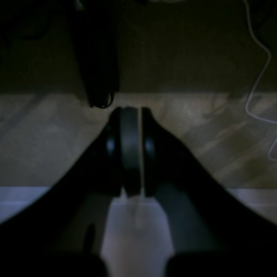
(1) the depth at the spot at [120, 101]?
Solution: Depth: 70.4 centimeters.
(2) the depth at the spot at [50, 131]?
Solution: Depth: 79.9 centimeters.
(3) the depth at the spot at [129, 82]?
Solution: Depth: 65.7 centimeters.
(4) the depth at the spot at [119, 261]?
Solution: Depth: 87.8 centimeters.
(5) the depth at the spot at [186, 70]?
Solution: Depth: 63.4 centimeters.
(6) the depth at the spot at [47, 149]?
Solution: Depth: 86.6 centimeters.
